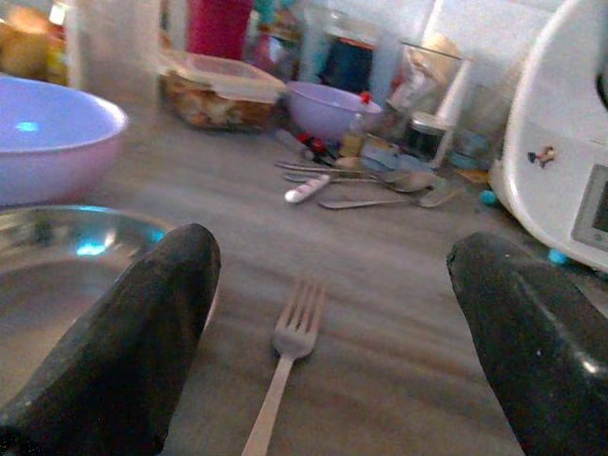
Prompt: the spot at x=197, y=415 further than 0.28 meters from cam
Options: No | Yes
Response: No

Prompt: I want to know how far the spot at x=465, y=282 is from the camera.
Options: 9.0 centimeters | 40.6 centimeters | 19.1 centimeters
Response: 9.0 centimeters

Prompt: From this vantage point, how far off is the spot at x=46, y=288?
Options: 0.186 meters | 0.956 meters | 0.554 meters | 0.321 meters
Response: 0.186 meters

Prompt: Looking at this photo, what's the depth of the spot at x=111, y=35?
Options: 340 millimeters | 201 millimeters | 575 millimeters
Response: 340 millimeters

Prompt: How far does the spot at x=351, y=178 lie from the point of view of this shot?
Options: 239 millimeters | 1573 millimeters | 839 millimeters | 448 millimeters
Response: 448 millimeters

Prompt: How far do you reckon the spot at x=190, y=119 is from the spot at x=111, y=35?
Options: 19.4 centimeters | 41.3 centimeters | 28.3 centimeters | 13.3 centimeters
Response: 13.3 centimeters

